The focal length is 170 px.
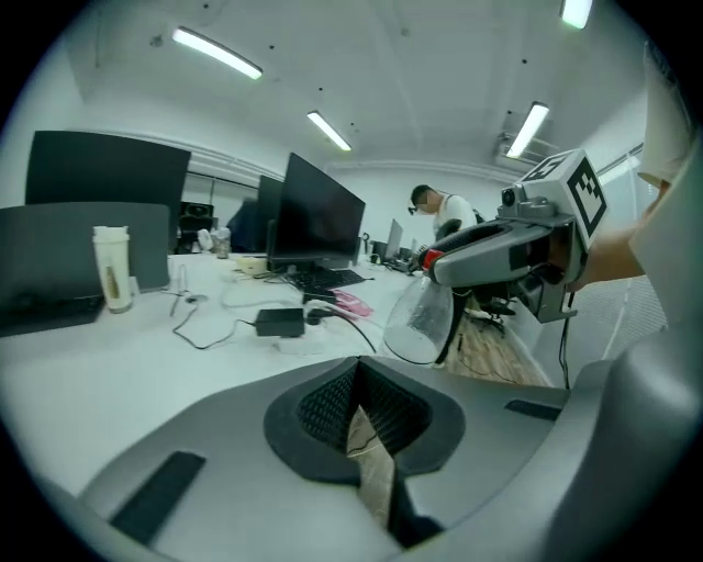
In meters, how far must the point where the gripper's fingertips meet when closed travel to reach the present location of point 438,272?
0.08

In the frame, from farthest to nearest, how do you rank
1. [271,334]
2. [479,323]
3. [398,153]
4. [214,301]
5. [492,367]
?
[398,153], [479,323], [492,367], [214,301], [271,334]

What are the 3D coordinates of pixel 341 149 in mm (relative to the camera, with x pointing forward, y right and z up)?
(3569, -329, 3219)

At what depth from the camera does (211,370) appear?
188 mm

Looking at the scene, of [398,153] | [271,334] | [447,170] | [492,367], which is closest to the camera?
[271,334]

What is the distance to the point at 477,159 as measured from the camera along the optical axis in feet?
8.01

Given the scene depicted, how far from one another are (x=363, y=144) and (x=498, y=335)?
4.74 m

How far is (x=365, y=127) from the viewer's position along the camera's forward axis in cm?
268.4

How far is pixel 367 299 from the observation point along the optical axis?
664 mm

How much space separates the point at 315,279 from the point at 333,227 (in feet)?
0.86

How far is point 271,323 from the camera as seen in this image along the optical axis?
26.1 cm

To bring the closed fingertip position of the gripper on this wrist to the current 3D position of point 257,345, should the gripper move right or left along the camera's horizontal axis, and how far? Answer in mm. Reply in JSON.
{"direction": "left", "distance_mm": 191}

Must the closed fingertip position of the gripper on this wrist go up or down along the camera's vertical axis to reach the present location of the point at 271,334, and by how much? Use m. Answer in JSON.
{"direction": "down", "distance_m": 0.048}

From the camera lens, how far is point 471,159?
8.193 ft

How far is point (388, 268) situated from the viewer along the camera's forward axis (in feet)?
5.39

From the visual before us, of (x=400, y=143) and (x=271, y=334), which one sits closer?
(x=271, y=334)

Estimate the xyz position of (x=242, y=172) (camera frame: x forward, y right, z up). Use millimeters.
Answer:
(2433, -2078, 1945)

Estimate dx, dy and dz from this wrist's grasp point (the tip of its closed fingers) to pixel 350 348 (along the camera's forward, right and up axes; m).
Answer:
(0.225, -0.015, -0.098)

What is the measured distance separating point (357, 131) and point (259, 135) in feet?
6.47

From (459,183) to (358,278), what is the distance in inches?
135.11

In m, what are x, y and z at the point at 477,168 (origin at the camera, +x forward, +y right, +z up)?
(2.448, 2.405, 2.133)

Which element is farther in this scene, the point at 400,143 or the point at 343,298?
the point at 400,143

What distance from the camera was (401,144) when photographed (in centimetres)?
302.7

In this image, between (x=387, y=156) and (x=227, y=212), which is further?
(x=387, y=156)

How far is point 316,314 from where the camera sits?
0.35 metres

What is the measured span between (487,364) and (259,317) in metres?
2.17

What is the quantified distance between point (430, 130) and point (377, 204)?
1.91 m
